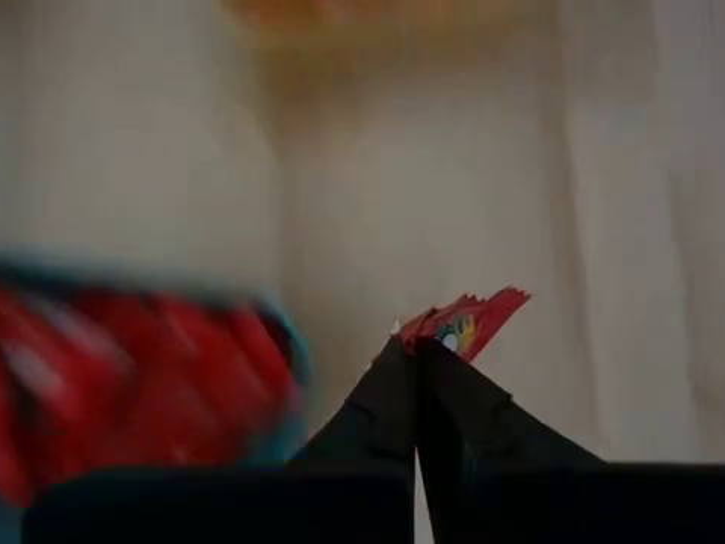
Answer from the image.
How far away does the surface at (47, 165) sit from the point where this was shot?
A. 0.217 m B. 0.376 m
A
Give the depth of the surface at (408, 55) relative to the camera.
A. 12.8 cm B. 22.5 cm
B
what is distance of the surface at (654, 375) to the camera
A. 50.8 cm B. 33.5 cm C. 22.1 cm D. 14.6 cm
C
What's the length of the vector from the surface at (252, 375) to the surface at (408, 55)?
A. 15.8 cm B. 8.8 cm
A
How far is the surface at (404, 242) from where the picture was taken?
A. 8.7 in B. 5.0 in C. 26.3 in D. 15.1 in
A
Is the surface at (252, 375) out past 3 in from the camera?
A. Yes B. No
A
